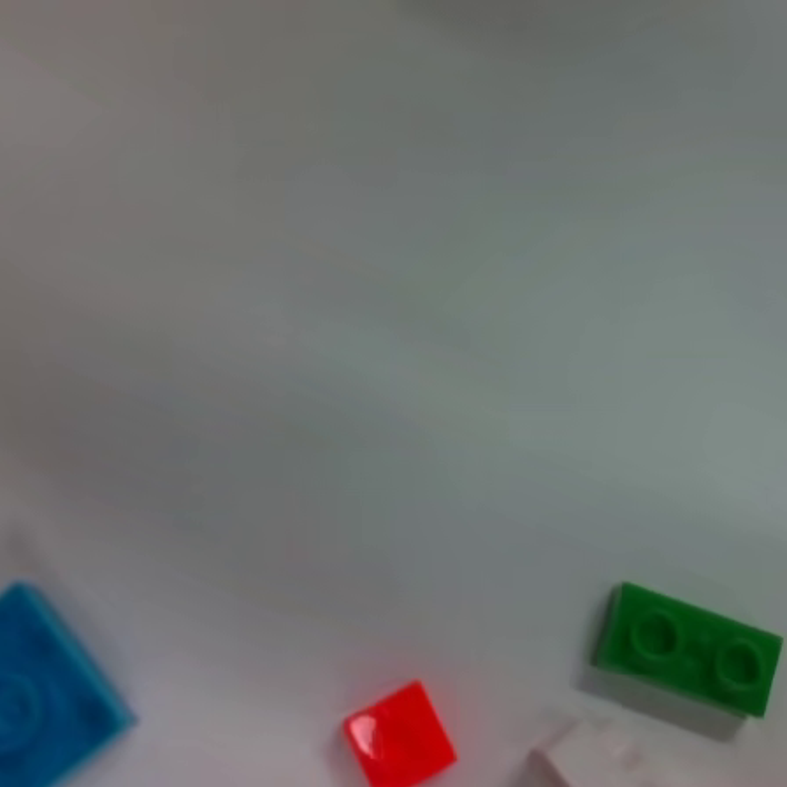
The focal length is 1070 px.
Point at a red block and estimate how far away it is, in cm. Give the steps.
Location: (397, 738)
Edge pixels: (379, 701), (420, 783)
Apparent size = √((420 − 379)² + (783 − 701)²) = 92 px
Real size ≈ 1.6 cm
Depth = focal length × real size / apparent size = 1070 × 1.6 / 92 = 18.6 cm
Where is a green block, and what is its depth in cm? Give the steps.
Location: (659, 640)
Edge pixels: (607, 623), (772, 678)
Apparent size = √((772 − 607)² + (678 − 623)²) = 174 px
Real size ≈ 3.1 cm
Depth = focal length × real size / apparent size = 1070 × 3.1 / 174 = 19.1 cm
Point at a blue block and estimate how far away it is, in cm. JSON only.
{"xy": [36, 710], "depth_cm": 18.5}
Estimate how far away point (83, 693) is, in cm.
18.6
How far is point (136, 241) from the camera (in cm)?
21.2
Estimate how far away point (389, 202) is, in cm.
21.8
